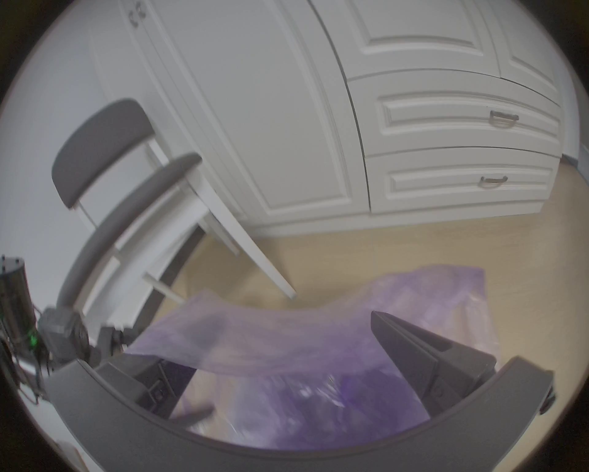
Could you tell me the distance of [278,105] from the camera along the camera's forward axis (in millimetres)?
303

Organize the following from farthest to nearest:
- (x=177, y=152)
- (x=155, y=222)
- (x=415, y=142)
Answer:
(x=177, y=152) > (x=415, y=142) > (x=155, y=222)

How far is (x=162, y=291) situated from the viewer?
0.494 m

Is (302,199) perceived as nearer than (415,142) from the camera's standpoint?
No

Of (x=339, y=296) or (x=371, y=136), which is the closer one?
(x=371, y=136)

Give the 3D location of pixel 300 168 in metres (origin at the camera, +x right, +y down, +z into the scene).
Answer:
(0.016, -0.186, 0.421)

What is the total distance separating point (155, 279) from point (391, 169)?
854 mm

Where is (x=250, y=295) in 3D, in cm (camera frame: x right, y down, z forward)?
(-15.3, 20.6, 52.5)

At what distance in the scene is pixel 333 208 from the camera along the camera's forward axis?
495 millimetres

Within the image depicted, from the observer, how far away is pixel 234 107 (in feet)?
1.046

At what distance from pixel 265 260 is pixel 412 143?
0.435 m

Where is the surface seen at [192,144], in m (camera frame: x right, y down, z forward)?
(-0.331, -0.296, 0.417)

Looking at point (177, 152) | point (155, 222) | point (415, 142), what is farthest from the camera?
point (177, 152)

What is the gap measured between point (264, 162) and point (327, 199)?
8.59 inches

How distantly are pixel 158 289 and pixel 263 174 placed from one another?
581 mm

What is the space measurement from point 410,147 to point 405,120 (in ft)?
0.216

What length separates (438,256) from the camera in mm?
359

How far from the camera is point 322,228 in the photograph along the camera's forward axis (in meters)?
0.592

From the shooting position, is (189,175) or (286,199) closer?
(189,175)

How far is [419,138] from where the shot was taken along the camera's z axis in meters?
0.271

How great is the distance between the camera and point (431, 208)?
1.298 ft

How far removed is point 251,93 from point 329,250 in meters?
0.508

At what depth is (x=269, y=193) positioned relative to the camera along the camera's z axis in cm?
51.1
